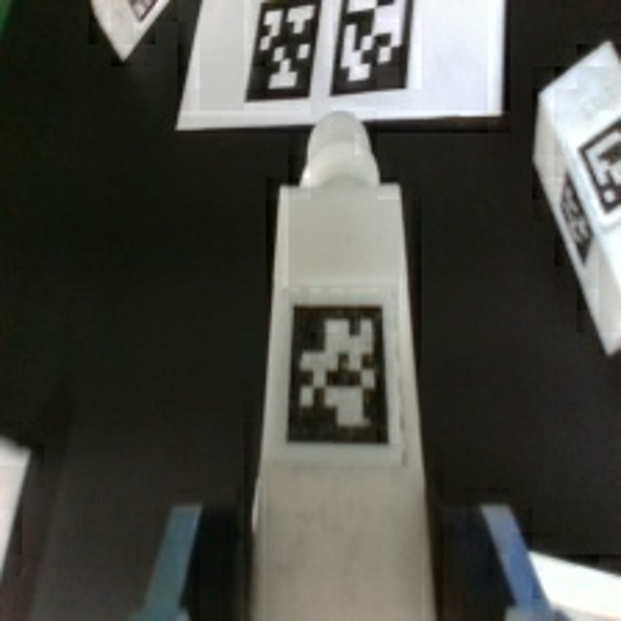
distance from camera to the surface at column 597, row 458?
Around 0.180 m
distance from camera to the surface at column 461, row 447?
Around 0.198 m
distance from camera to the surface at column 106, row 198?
Around 0.316 m
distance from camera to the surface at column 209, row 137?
Around 0.297 m
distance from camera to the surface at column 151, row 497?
Around 0.247 m
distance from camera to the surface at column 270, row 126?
Around 0.280 m
